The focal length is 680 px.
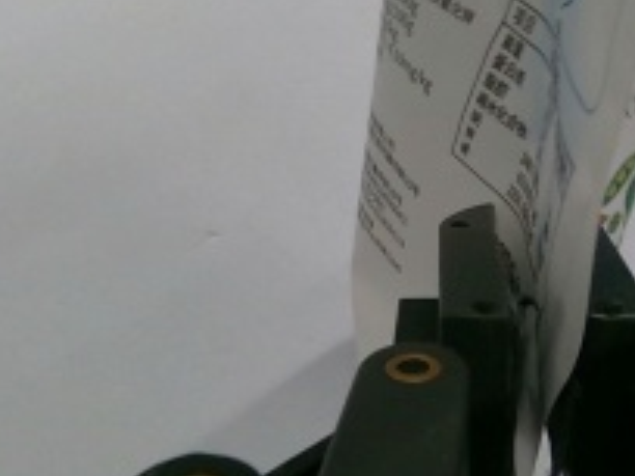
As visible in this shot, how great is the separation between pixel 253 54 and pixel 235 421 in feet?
0.411

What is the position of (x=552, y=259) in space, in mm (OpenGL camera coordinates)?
(30, -3, -82)

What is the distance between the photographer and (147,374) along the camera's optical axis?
0.172 metres

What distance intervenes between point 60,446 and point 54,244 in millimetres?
54

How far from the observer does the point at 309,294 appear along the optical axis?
0.611ft

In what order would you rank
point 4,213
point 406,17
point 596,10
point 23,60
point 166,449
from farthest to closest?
point 23,60
point 4,213
point 166,449
point 406,17
point 596,10

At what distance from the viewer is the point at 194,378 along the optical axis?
0.172 meters

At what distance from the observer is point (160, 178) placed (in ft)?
0.668

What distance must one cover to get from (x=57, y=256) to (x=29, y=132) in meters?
0.043

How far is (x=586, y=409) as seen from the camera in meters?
0.077

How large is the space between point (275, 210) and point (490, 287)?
4.81 inches

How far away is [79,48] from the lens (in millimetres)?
229

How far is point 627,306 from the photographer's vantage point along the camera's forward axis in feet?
0.250

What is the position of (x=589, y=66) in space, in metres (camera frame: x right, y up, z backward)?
(0.029, 0.019, -0.069)

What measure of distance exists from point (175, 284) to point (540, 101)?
0.392 ft

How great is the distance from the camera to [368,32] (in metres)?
0.247

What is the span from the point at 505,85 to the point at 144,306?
0.384 ft

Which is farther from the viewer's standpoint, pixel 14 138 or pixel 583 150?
pixel 14 138

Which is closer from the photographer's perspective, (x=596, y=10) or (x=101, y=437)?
(x=596, y=10)

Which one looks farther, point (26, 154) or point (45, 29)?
point (45, 29)

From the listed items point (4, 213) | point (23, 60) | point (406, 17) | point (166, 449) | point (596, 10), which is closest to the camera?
point (596, 10)

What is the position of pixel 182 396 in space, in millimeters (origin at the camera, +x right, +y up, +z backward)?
(-31, -38, -169)

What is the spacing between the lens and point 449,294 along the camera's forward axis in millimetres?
84
